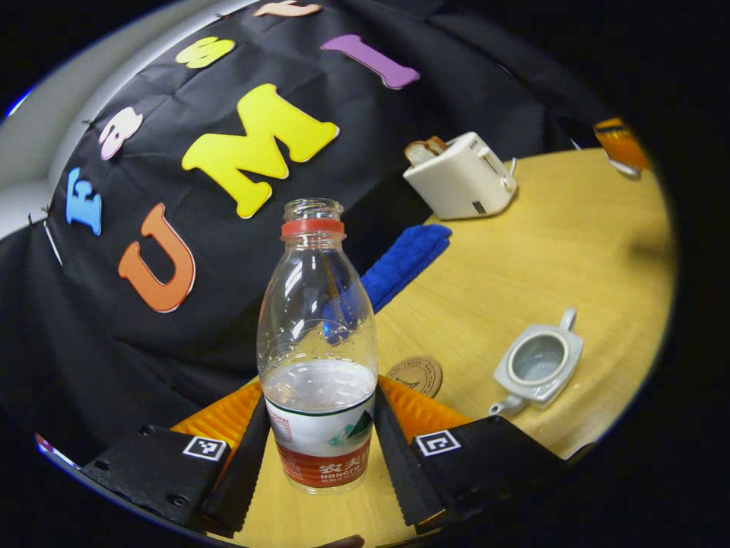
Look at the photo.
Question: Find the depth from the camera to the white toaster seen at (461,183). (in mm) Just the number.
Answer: 379

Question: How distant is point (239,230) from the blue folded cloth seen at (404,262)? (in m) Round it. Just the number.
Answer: 0.39

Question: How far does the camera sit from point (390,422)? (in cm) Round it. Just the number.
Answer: 8

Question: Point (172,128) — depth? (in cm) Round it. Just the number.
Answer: 39

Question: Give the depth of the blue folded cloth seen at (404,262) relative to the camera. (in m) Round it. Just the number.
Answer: 0.53

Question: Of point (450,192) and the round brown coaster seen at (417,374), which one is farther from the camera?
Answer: point (450,192)

